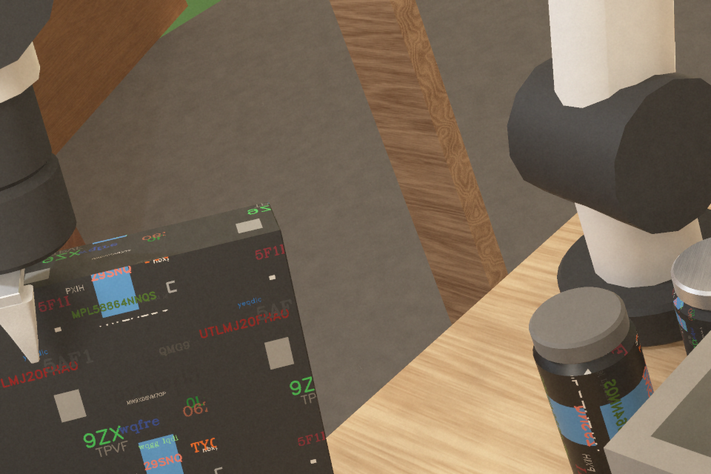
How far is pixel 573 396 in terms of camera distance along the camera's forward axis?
26.42 inches

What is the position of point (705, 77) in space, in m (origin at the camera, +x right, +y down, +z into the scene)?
(0.961, -0.438, 3.207)

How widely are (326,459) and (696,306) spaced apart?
24.7 cm

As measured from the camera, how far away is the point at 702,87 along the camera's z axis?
0.777 meters

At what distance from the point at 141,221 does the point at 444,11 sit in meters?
1.435

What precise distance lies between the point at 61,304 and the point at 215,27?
15.250 ft

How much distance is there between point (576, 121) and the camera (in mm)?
792

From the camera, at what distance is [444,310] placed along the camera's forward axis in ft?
8.830

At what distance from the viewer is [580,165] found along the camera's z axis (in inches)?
31.13

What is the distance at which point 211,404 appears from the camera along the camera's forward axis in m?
0.672

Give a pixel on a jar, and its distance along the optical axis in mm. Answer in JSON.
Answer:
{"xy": [589, 370], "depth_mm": 659}

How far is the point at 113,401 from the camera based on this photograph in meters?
0.659

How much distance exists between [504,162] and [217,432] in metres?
2.580

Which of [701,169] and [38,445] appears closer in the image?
[38,445]

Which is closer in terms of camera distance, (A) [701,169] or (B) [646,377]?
(B) [646,377]

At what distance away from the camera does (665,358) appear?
32.60 inches

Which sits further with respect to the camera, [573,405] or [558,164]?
[558,164]

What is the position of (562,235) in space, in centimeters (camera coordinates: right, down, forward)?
(17.9, -0.2, 100.9)
